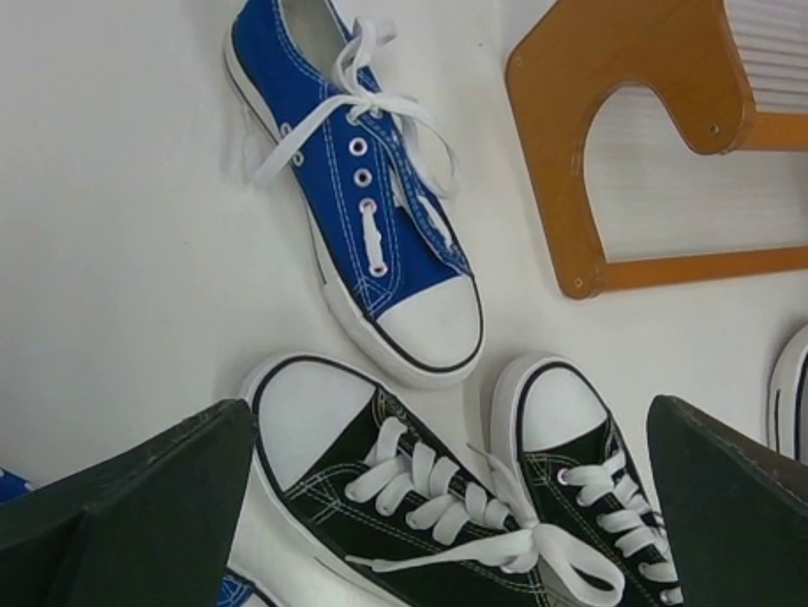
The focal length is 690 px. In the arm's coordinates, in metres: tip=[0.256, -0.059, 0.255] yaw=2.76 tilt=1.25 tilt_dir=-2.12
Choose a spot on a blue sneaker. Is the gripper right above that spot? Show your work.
Blue sneaker: at (401, 290)
Spot straight below the gripper: (242, 506)
Error right in the image ≈ 0.067 m
Error up in the image ≈ 0.115 m
Image right, in the arm's axes = (cos(yaw), sin(yaw)) = (cos(2.76), sin(2.76)) = (-0.928, 0.372)
Image up, in the arm's axes = (-sin(yaw), cos(yaw)) = (-0.372, -0.928)
Move = error right * image right + error up * image up = 0.067 * (-0.928, 0.372) + 0.115 * (-0.372, -0.928) = (-0.105, -0.082) m
Goal = tip + move = (0.256, -0.059) + (-0.105, -0.082) = (0.151, -0.141) m
Distance to move = sqrt((-0.105)^2 + (-0.082)^2) = 0.133 m
Lined up (within 0.02 m)? 0.133 >= 0.02, so no
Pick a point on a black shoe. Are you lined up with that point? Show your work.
Black shoe: at (389, 510)
Spot straight below the gripper: (242, 506)
Error right in the image ≈ 0.061 m
Error up in the image ≈ -0.004 m
Image right, in the arm's axes = (cos(yaw), sin(yaw)) = (cos(2.76), sin(2.76)) = (-0.928, 0.372)
Image up, in the arm's axes = (-sin(yaw), cos(yaw)) = (-0.372, -0.928)
Move = error right * image right + error up * image up = 0.061 * (-0.928, 0.372) + (-0.004) * (-0.372, -0.928) = (-0.055, 0.026) m
Goal = tip + move = (0.256, -0.059) + (-0.055, 0.026) = (0.201, -0.033) m
Distance to move = sqrt((-0.055)^2 + 0.026^2) = 0.061 m
Lined up (within 0.02 m)? 0.061 >= 0.02, so no
